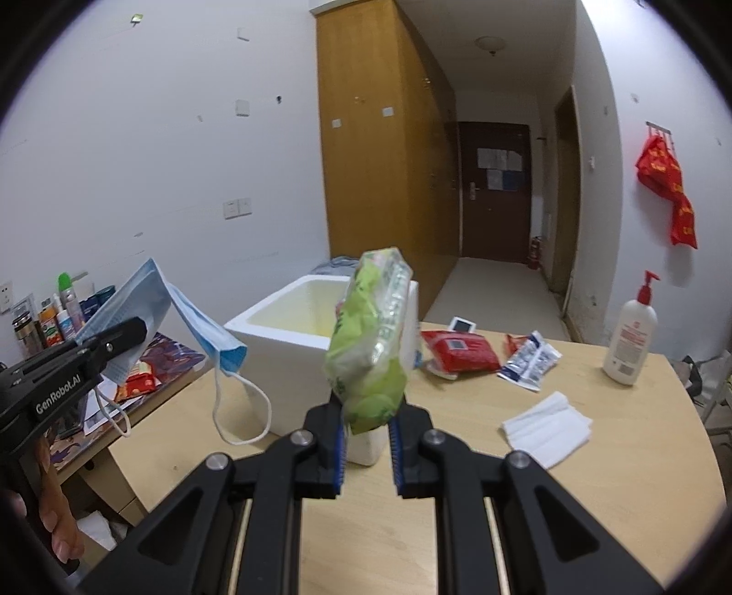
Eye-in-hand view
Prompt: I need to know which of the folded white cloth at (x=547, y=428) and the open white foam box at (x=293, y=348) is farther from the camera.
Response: the folded white cloth

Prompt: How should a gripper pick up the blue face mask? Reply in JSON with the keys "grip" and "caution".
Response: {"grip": "pinch lightly by the fabric or an ear loop", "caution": "avoid snagging or overstretching the loops"}

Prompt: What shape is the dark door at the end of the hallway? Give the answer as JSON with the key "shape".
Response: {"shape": "rectangle"}

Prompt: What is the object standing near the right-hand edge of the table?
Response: A white pump bottle

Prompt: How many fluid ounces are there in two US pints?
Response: Two US pints equal 32 US fluid ounces.

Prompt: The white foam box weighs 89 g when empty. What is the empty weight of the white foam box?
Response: 89 g

